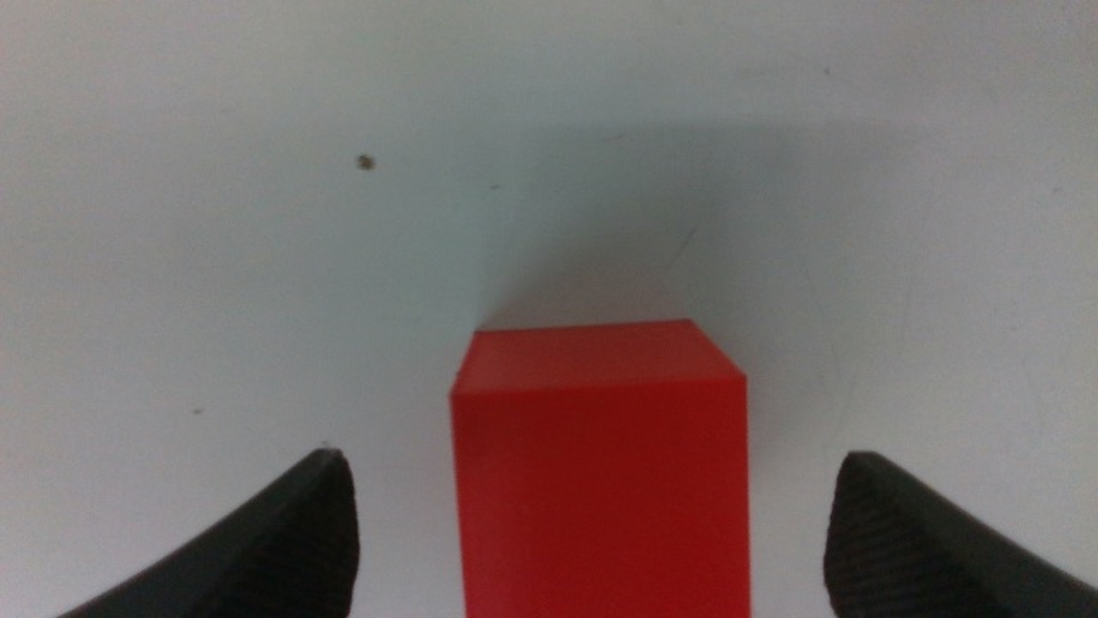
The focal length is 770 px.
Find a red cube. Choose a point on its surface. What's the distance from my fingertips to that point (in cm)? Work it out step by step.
Where the fingertips would meet: pixel (585, 522), depth ≈ 11.9 cm
Red cube: pixel (601, 409), depth ≈ 12.0 cm
Ahead = object depth − fingertip depth = 12.0 − 11.9 = 0.1 cm
Right of the fingertips ≈ 0.3 cm
Down from the fingertips ≈ -1.7 cm
Distance = √(ahead² + right² + down²) = √(0.1² + 0.3² + (-1.7)²) = 1.7 cm
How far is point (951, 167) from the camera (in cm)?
16.6
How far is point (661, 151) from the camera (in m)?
0.16
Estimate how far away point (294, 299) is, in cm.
16.6
